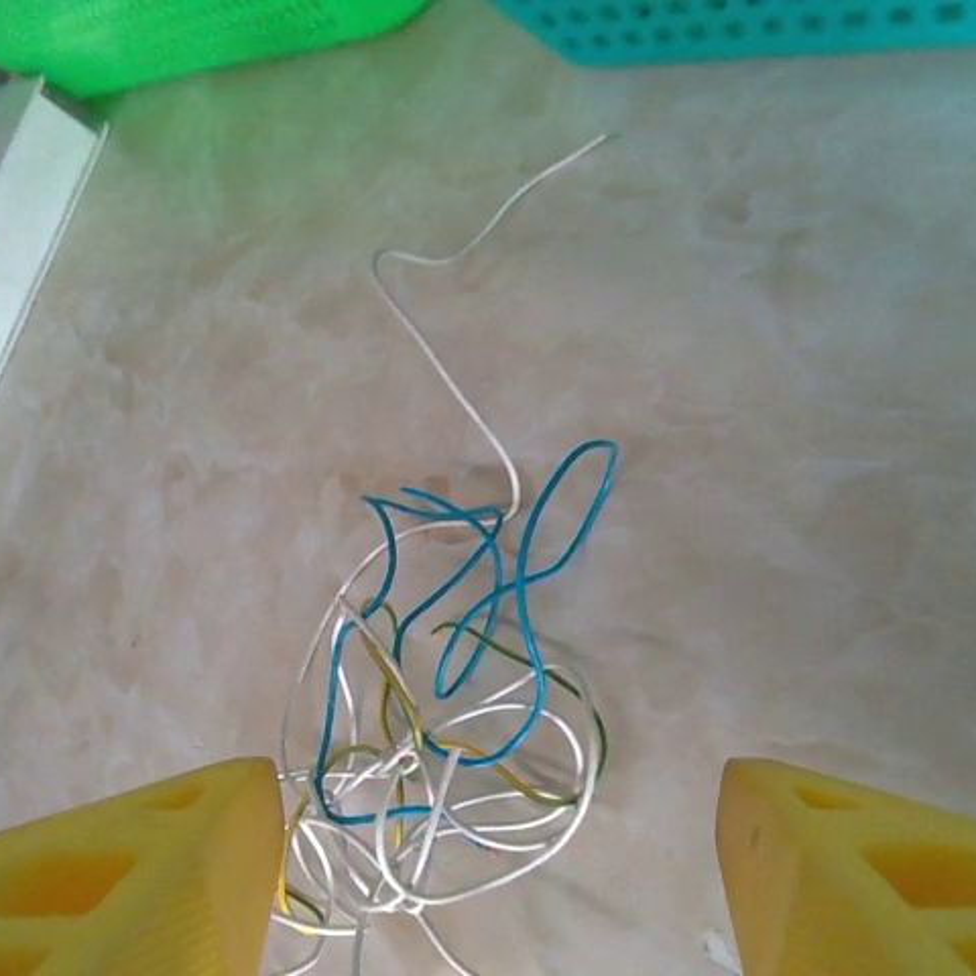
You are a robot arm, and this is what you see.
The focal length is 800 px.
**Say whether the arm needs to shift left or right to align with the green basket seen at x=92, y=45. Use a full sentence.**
Aligning the TCP with the green basket seen at x=92, y=45 requires a shift to the left.

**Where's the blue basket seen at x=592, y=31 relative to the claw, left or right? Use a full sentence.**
Relative to the end effector, the blue basket seen at x=592, y=31 falls on the right.

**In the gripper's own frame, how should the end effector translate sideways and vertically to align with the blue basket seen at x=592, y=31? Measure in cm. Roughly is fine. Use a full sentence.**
The sideways and vertical offset from the gripper's axis to the blue basket seen at x=592, y=31 is 3cm right and 9cm up.

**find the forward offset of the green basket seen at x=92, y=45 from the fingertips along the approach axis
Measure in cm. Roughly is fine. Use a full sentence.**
Ignoring sideways offset, the green basket seen at x=92, y=45 is ahead of the fingertips along the approach axis by 37cm.

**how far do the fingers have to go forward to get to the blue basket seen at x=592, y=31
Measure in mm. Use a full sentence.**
The blue basket seen at x=592, y=31 lies ahead of the gripper tips, along the gripper axis, by 201mm.

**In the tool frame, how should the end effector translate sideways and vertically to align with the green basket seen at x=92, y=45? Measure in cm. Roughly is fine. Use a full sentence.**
Aligning the claw with the green basket seen at x=92, y=45 in the end effector's frame takes 19cm left and 10cm up.

